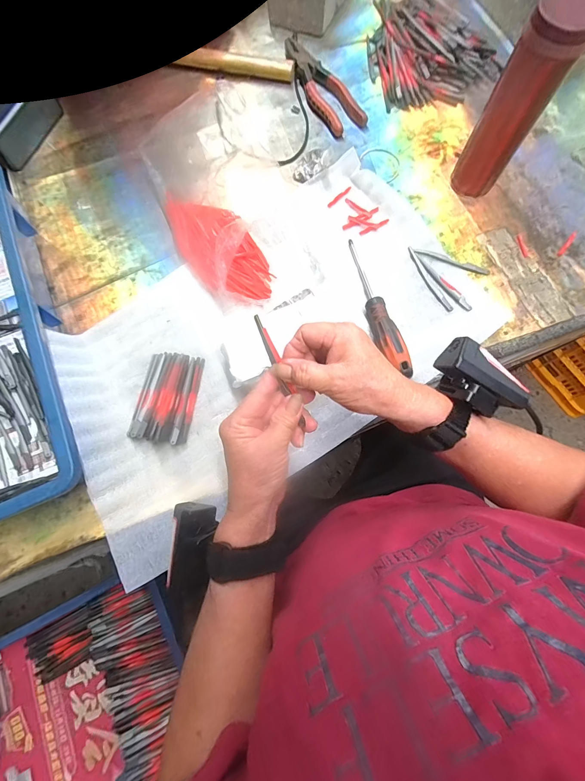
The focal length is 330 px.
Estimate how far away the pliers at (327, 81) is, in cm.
51.9
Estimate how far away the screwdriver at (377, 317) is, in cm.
41.3
